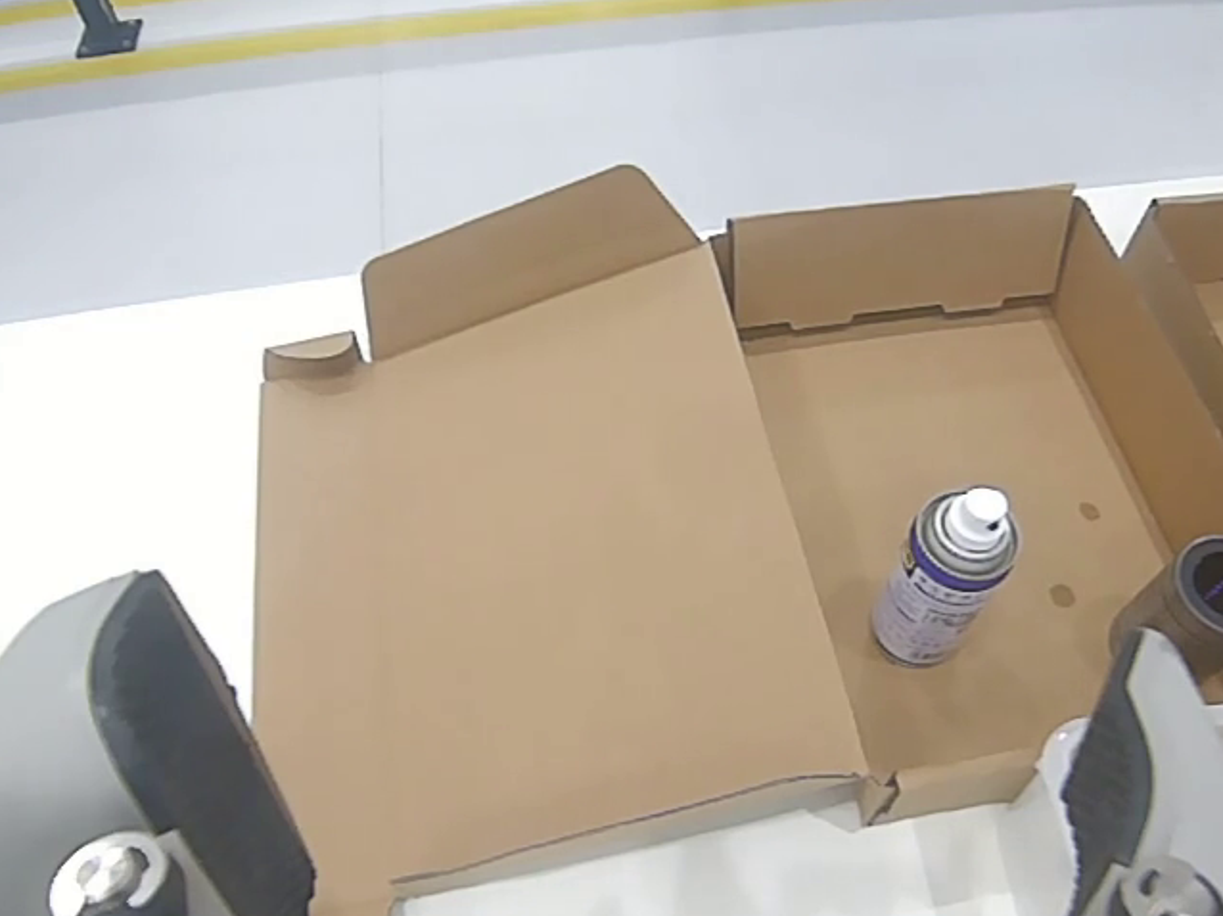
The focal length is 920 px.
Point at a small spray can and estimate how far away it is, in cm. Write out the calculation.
Location: (965, 543)
Edge pixels: (904, 546), (985, 600)
Size in the image = √((985 − 904)² + (600 − 546)²) = 97 px
Physical size ≈ 4.0 cm
Depth = focal length × physical size ÷ size in the image = 920 × 4.0 ÷ 97 = 37.9 cm
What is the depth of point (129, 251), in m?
1.703
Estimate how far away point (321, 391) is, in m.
0.526
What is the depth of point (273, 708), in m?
0.438
